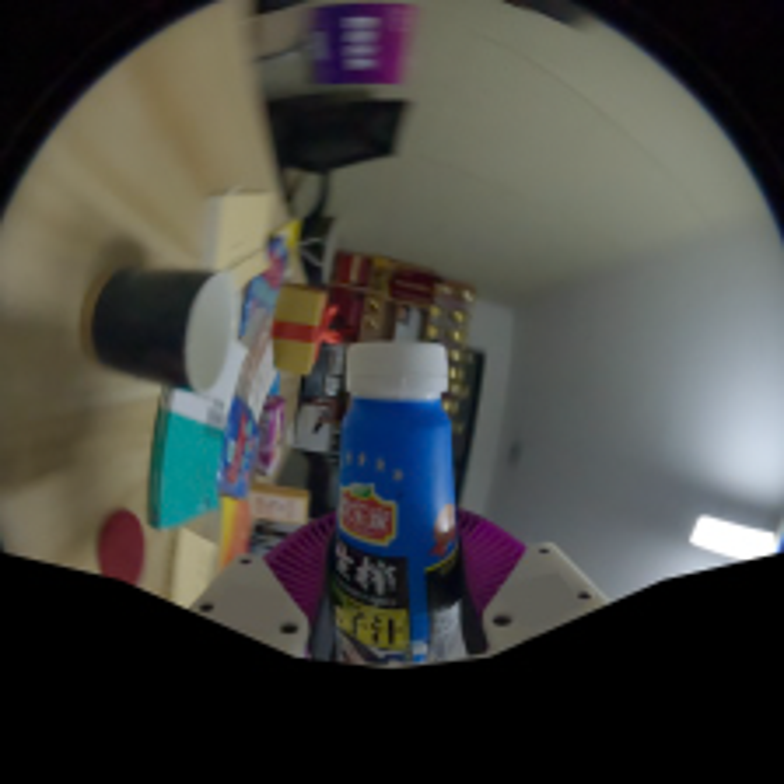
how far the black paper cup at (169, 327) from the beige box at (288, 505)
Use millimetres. 657mm.
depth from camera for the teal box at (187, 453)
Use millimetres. 300mm.
